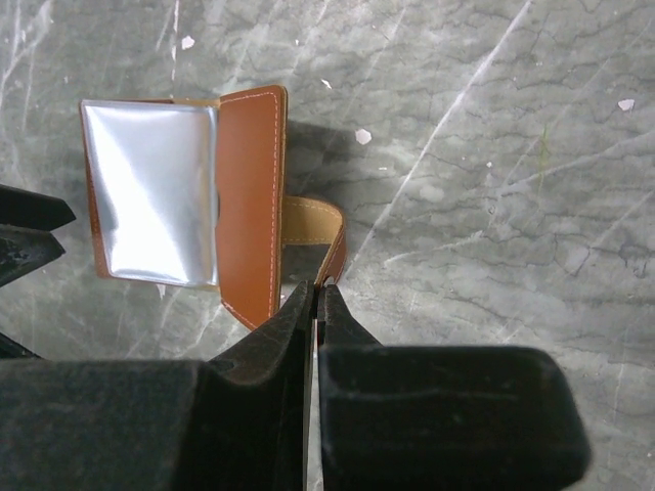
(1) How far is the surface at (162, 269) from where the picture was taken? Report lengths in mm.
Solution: It's 217 mm away.
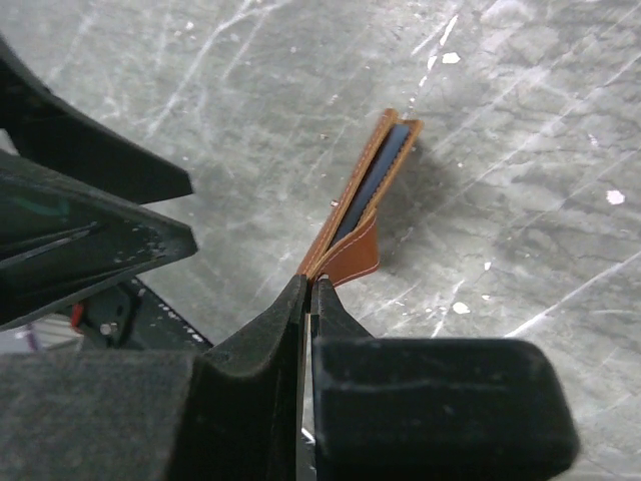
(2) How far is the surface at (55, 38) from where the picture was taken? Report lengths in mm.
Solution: It's 380 mm away.
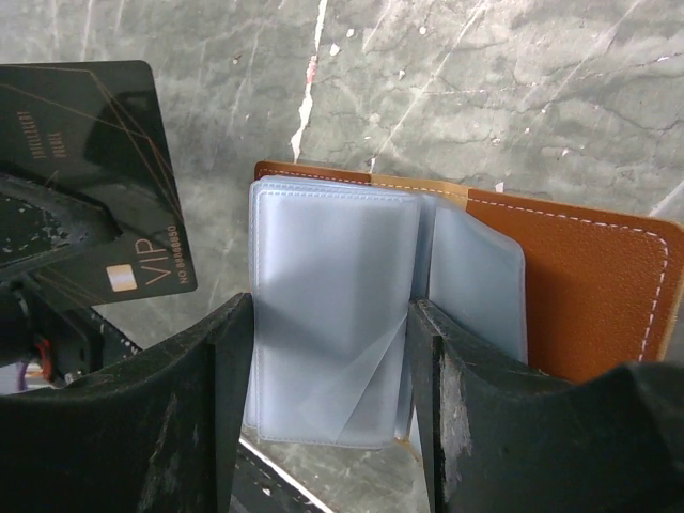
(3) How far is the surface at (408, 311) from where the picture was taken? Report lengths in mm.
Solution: It's 137 mm away.
